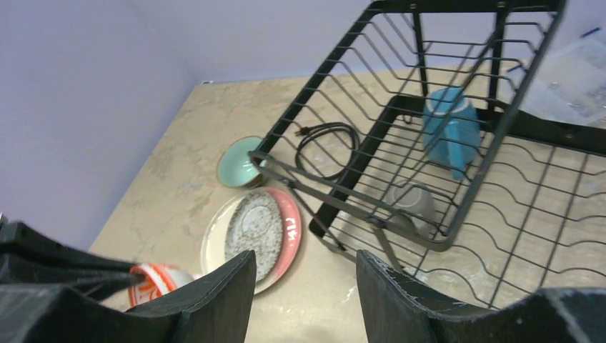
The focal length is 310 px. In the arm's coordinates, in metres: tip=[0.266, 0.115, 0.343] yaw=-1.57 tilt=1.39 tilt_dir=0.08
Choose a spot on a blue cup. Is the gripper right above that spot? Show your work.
Blue cup: pixel (451, 153)
Going straight down, the gripper lands at: (406, 342)
Offset right in the image ≈ 0.109 m
Offset up in the image ≈ 0.205 m
Image right, in the arm's axes = (cos(yaw), sin(yaw)) = (cos(-1.57), sin(-1.57)) = (0.001, -1.000)
Image up, in the arm's axes = (-sin(yaw), cos(yaw)) = (1.000, 0.001)
Move = offset right × image right + offset up × image up = 0.109 × (0.001, -1.000) + 0.205 × (1.000, 0.001) = (0.205, -0.109) m
Goal = tip + move = (0.266, 0.115) + (0.205, -0.109) = (0.471, 0.006) m
Distance to move = √(0.205² + (-0.109)²) = 0.232 m
Lined up (within 0.02 m)? 0.232 ≥ 0.02, so no
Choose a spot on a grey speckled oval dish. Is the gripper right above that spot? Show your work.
Grey speckled oval dish: pixel (255, 234)
Going straight down, the gripper lands at: (406, 342)
Offset right in the image ≈ -0.232 m
Offset up in the image ≈ 0.191 m
Image right, in the arm's axes = (cos(yaw), sin(yaw)) = (cos(-1.57), sin(-1.57)) = (0.001, -1.000)
Image up, in the arm's axes = (-sin(yaw), cos(yaw)) = (1.000, 0.001)
Move = offset right × image right + offset up × image up = -0.232 × (0.001, -1.000) + 0.191 × (1.000, 0.001) = (0.191, 0.232) m
Goal = tip + move = (0.266, 0.115) + (0.191, 0.232) = (0.457, 0.347) m
Distance to move = √(0.191² + 0.232²) = 0.301 m
Lined up (within 0.02 m)? 0.301 ≥ 0.02, so no
